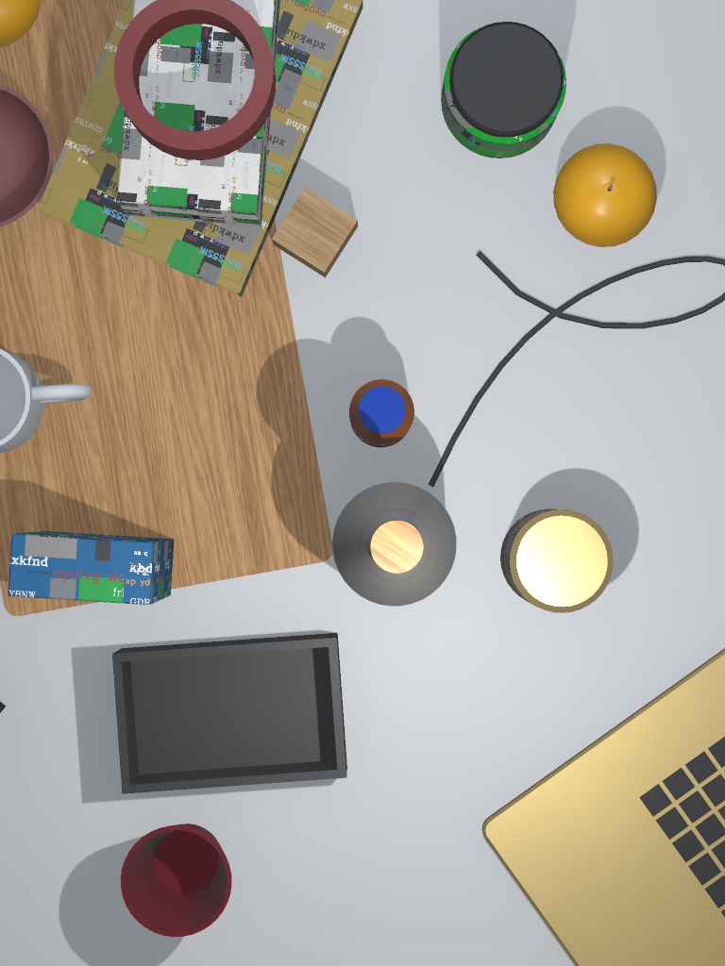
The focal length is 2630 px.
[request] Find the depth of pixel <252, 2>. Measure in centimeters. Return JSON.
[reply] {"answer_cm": 168}
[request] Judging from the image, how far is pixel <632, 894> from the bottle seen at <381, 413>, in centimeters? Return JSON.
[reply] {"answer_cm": 38}
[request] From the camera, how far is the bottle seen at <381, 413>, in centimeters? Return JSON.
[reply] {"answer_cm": 167}
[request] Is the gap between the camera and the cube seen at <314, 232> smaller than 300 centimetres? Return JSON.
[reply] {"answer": true}
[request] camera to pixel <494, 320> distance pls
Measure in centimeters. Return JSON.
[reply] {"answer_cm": 180}
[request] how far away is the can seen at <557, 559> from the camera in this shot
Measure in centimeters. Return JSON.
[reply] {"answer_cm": 167}
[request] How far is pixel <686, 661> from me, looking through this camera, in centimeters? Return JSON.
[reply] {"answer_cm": 179}
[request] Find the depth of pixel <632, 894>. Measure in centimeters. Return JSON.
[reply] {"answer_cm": 178}
